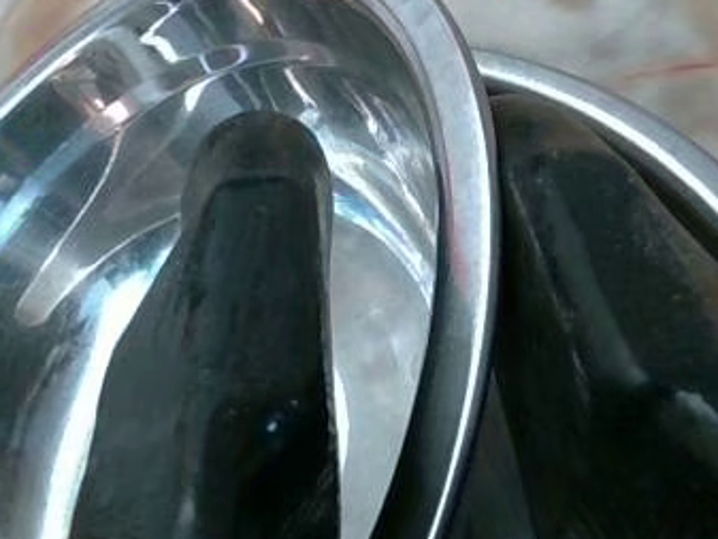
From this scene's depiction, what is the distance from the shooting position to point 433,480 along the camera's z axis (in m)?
0.071

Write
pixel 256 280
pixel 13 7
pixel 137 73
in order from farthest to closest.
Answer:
pixel 13 7, pixel 137 73, pixel 256 280

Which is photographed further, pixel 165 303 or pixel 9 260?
pixel 9 260

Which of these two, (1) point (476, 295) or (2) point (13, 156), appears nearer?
(1) point (476, 295)

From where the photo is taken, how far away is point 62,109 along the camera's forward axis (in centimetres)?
16.8

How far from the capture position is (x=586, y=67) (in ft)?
0.586

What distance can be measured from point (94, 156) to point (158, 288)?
111 mm

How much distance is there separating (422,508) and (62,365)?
12.7 centimetres

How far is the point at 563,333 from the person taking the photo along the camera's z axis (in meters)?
0.067

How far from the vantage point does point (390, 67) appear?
0.374ft

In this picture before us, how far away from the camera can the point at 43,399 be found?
0.177 meters

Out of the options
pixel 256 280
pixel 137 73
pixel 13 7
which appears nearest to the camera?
pixel 256 280

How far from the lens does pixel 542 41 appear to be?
18.9 cm

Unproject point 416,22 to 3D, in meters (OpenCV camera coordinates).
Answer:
(0.007, -0.030, 0.104)

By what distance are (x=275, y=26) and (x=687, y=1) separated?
9.0cm

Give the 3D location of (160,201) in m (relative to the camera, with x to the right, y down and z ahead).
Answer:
(-0.041, -0.014, 0.173)

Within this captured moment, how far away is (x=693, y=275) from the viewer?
71 millimetres

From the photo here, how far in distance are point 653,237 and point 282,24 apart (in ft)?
0.276

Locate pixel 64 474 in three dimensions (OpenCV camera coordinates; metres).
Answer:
(-0.058, 0.040, 0.172)

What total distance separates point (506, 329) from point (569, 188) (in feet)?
0.044

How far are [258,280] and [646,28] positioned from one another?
5.46 inches

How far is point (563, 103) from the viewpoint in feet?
0.438

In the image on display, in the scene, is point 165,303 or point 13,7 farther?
point 13,7
